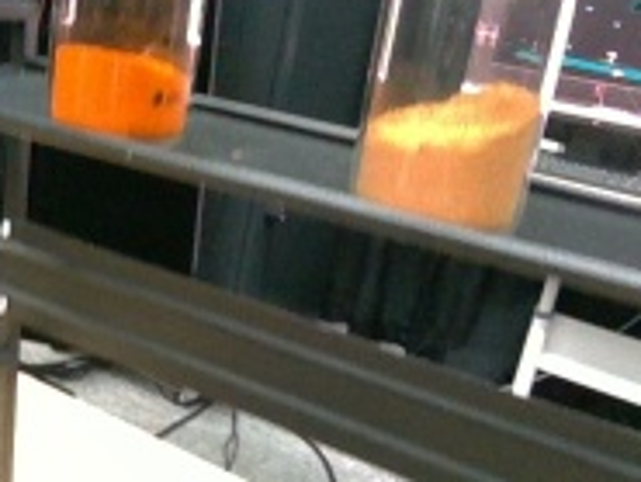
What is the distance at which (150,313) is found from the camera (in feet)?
1.237

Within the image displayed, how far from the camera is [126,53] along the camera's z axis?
272 mm

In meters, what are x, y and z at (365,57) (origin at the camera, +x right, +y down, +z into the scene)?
(0.133, -0.557, 2.277)

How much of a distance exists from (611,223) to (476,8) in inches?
4.62

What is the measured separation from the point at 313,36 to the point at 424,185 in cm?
177.2

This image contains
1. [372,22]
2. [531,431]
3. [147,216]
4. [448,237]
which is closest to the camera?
[448,237]

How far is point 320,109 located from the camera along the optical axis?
2.121 metres

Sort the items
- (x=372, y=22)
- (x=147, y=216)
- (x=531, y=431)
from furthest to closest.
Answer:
1. (x=372, y=22)
2. (x=147, y=216)
3. (x=531, y=431)

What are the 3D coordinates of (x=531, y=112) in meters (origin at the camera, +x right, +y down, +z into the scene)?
(0.064, -0.040, 0.237)

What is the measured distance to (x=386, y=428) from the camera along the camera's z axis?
1.148ft

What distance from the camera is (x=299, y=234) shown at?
2221 millimetres

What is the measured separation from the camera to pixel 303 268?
2318 millimetres

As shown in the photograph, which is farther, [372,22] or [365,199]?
[372,22]

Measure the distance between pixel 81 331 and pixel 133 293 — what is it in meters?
0.042

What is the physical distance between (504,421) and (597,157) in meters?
1.847

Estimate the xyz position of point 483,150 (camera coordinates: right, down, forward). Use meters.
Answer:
(0.049, -0.028, 0.233)

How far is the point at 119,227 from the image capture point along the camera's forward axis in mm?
1617

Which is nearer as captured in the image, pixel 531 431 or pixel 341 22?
pixel 531 431

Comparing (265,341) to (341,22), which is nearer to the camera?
(265,341)

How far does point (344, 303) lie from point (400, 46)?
2292 millimetres

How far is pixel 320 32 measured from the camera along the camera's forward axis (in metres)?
1.968

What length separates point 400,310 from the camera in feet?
7.786

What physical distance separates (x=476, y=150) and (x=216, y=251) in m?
1.806
